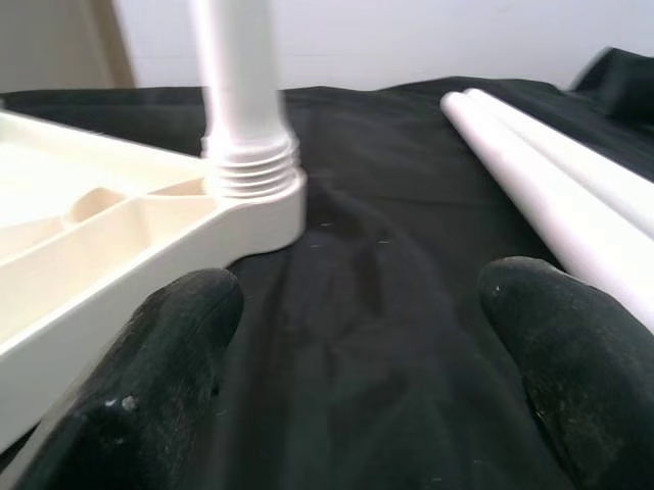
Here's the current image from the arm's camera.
Check: pixel column 418, row 239 nearer than 50 centimetres to camera?
=> yes
Pixel column 554, row 89 is how far from the camera? Say it as you would aloud.
=> fifty-one centimetres
Which is farther from the spot the photo was taken from, pixel column 404, row 298 or pixel column 547, row 334?
=> pixel column 404, row 298
Is pixel column 338, row 339 nearer to the camera than pixel column 141, row 309, or the other way round?
=> pixel column 141, row 309
Depth to pixel column 595, row 87, please. Say it as you would aloud.
=> forty-nine centimetres
How far are pixel column 338, row 339 and pixel column 554, row 89 from each other? Say it as you would aloud.
=> forty-eight centimetres
Pixel column 547, row 334 from pixel column 418, row 239, distance? Say it as you would aloud.
=> eighteen centimetres
